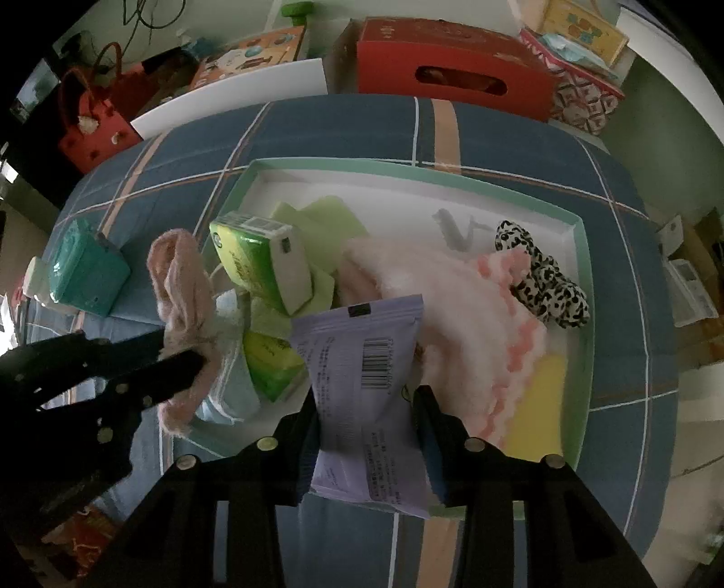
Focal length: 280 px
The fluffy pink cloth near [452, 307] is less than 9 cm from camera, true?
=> no
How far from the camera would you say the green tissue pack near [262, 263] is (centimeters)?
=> 12.3 cm
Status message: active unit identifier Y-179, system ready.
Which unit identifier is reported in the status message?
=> Y-179
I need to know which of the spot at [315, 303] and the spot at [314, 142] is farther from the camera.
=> the spot at [314, 142]
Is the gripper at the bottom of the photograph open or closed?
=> The gripper is closed around a packet.
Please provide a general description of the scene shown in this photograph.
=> A shallow, light-coloured container with a green rim rests on a surface covered in dark blue checked fabric, and it holds cloths, green packs and other soft items. Black gripper parts reach in from the lower and left edges, with items held in front of the container. Red boxes, a red bag and assorted other belongings are visible in the background.
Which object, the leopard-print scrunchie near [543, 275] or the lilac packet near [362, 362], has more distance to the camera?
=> the leopard-print scrunchie
